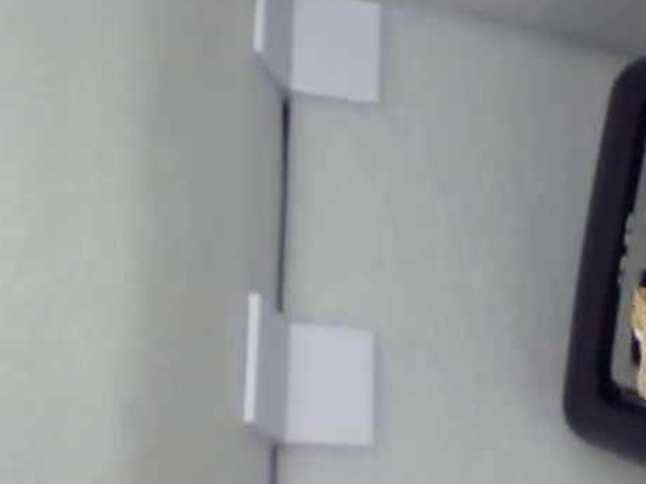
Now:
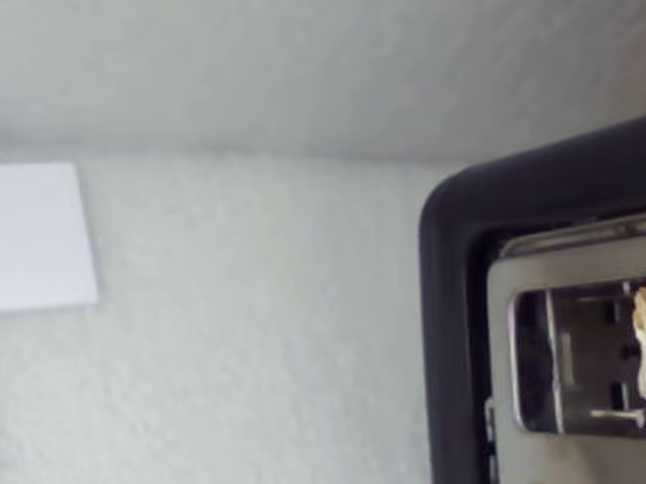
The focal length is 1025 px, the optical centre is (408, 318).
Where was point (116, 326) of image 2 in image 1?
[385, 122]
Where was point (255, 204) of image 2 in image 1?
[495, 59]
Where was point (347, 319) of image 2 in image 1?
[542, 158]
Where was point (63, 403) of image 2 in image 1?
[343, 164]
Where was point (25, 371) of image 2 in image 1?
[324, 137]
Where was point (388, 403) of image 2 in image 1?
[558, 224]
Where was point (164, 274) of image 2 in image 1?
[422, 95]
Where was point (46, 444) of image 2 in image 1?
[329, 187]
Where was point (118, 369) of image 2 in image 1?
[381, 151]
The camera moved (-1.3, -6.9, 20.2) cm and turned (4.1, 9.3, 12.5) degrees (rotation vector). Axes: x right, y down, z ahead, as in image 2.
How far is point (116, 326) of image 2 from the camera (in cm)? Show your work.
Match in image 1: (385, 122)
Lens distortion: small
Without the rotation = (385, 122) rotated by (-4.1, -9.3, -12.5) degrees = (184, 221)
Parallax in y = 221 - 326 = -105 px
Pixels from centre = 221 - 318 = -97 px
Depth = (focal length * move down - pixels from centre * move ahead) / parallax = (1025 * (-6.9) - (-97) * 20.2) / (-105) = (-7072.5 - (-1959.4)) / (-105) = -5113.1 / (-105) = 48.7 cm
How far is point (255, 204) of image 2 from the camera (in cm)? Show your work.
Match in image 1: (495, 59)
Lens distortion: small
Without the rotation = (495, 59) rotated by (-4.1, -9.3, -12.5) degrees = (280, 140)
Parallax in y = 140 - 204 = -64 px
Pixels from centre = 140 - 318 = -178 px
Depth = (focal length * move down - pixels from centre * move ahead) / parallax = (1025 * (-6.9) - (-178) * 20.2) / (-64) = (-7072.5 - (-3595.6)) / (-64) = -3476.9 / (-64) = 54.3 cm
